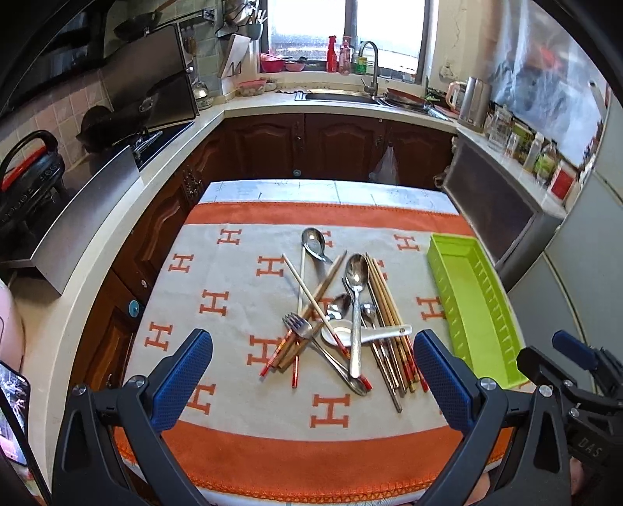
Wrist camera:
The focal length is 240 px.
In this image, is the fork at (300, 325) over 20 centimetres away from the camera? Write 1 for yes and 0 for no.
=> 1
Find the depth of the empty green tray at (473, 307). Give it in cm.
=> 34.6 centimetres.
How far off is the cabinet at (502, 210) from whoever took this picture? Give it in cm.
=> 65.7 centimetres.
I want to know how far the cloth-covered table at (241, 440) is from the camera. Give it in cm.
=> 22.2 centimetres.
